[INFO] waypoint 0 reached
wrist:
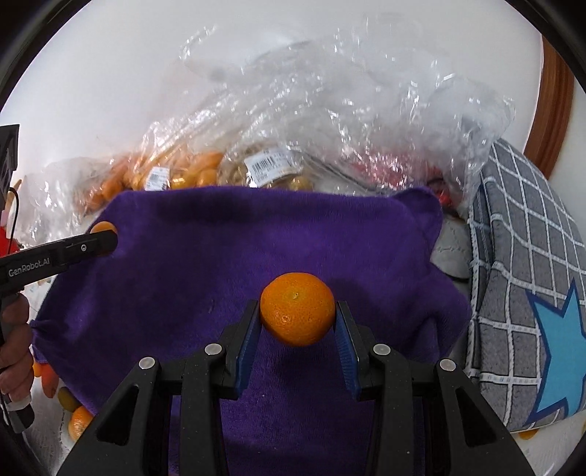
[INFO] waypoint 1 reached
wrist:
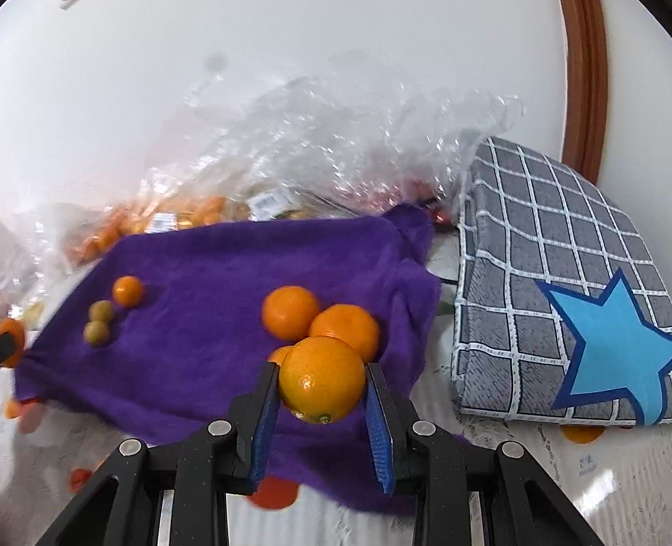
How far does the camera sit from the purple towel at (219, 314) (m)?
approx. 0.233 meters
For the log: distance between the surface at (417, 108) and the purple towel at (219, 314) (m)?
approx. 0.249 meters
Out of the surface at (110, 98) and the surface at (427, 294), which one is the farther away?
the surface at (110, 98)
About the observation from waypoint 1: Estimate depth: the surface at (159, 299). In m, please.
approx. 0.258 meters
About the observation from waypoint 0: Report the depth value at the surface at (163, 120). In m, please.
approx. 0.254 meters
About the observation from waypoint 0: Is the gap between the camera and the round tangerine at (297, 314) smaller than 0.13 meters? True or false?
true
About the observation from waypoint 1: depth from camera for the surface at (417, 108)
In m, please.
approx. 0.235 meters
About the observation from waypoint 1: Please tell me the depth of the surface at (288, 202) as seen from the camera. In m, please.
approx. 0.329 meters
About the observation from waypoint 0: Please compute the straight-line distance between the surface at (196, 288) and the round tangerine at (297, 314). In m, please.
approx. 0.099 meters
